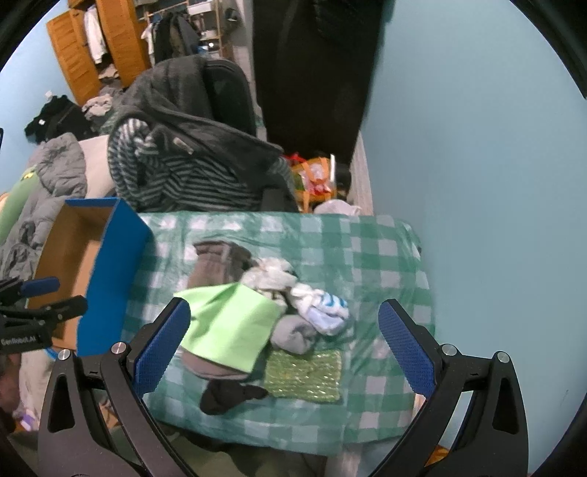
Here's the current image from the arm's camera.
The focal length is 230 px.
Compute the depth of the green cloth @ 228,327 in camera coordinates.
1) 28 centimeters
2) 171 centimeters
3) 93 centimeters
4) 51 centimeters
1
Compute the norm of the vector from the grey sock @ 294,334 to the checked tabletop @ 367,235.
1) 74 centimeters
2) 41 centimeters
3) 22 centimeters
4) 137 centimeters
3
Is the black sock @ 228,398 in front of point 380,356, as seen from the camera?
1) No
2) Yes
2
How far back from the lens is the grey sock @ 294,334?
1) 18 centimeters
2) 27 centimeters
2
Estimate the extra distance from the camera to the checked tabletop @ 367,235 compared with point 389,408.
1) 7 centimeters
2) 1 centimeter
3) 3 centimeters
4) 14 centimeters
4
